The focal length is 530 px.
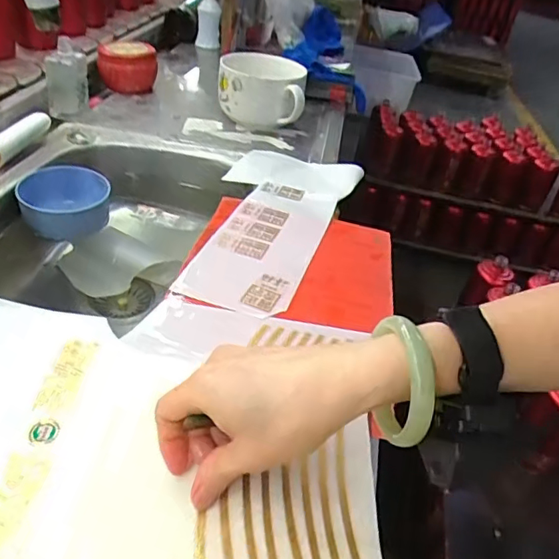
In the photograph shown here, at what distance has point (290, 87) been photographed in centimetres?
80.8

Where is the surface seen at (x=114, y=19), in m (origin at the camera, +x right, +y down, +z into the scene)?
(-0.388, -0.609, 1.243)

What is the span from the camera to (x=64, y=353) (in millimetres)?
417

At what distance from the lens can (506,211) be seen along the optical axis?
184.4 cm

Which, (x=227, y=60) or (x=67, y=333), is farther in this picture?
(x=227, y=60)

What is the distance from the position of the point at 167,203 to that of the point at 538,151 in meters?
1.532

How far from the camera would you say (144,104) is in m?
0.933

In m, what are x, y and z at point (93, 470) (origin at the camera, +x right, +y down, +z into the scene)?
(-0.122, 0.125, 0.347)

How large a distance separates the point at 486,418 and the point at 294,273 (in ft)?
0.934

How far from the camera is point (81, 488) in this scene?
337mm

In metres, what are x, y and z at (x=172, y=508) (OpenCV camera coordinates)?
(-0.067, 0.143, 0.331)

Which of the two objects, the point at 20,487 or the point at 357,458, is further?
the point at 357,458

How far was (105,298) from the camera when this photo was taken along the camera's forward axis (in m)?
0.669

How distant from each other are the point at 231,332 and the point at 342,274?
0.493ft

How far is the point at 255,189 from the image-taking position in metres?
0.702

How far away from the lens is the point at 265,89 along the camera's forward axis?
2.673 feet

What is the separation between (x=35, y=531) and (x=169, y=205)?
1.843 ft

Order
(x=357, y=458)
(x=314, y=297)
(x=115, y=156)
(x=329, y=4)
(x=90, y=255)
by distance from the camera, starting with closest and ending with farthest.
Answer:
1. (x=357, y=458)
2. (x=314, y=297)
3. (x=90, y=255)
4. (x=115, y=156)
5. (x=329, y=4)

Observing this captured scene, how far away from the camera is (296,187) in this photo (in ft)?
2.406

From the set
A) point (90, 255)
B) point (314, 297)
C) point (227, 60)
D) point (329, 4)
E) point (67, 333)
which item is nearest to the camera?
point (67, 333)

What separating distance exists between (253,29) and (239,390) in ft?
4.085

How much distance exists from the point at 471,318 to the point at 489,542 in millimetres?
596

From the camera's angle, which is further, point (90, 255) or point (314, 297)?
point (90, 255)
